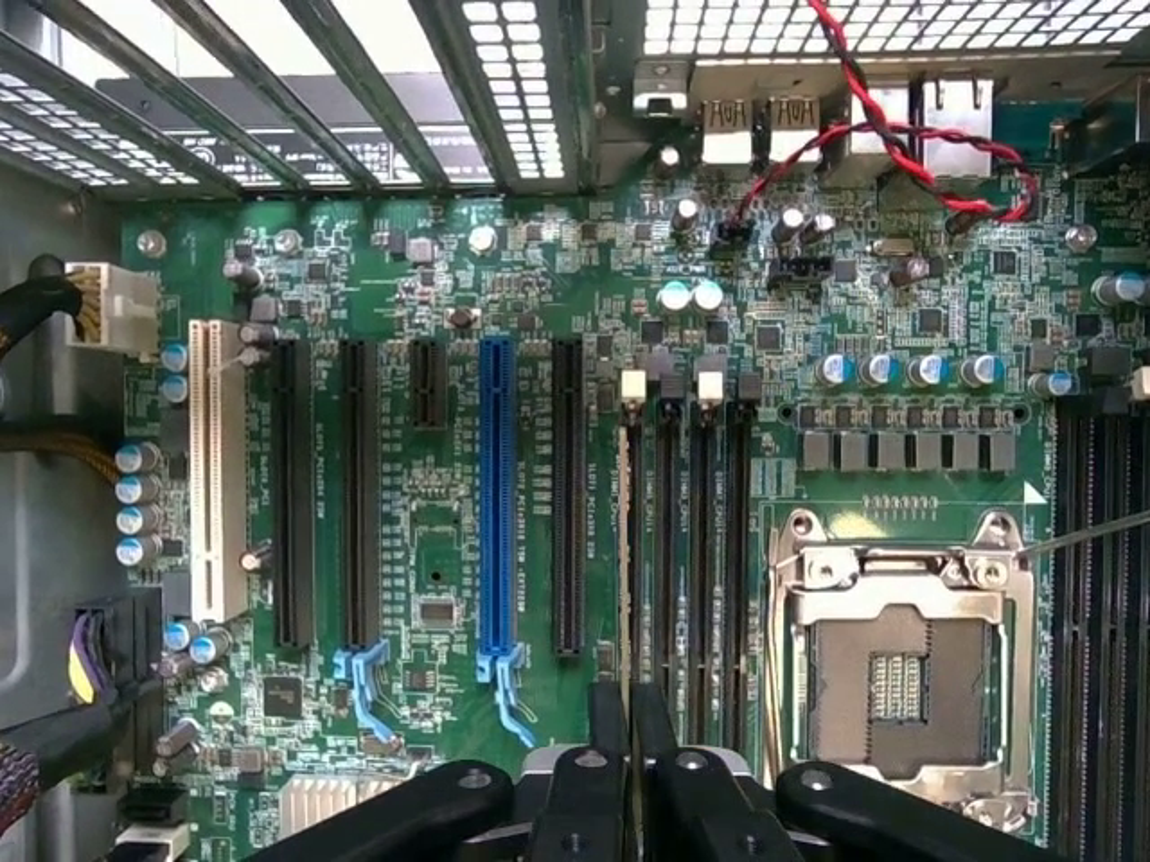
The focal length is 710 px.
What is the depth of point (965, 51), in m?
0.17
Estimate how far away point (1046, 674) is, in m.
0.20
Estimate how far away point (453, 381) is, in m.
0.21
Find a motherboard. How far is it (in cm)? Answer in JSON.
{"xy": [486, 457], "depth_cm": 20.4}
